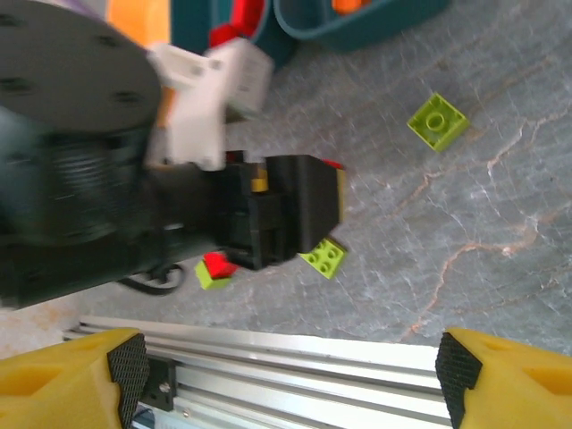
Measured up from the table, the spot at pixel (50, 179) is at 26.5 centimetres.
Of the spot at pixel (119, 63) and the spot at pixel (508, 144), the spot at pixel (508, 144) is lower.
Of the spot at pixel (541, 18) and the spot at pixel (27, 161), the spot at pixel (27, 161) is higher.
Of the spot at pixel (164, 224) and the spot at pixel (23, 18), the spot at pixel (23, 18) is higher.
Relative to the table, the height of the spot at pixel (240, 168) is 16.9 centimetres.
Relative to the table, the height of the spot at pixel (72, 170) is 26.1 centimetres.
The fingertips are 22.5 centimetres off the table.
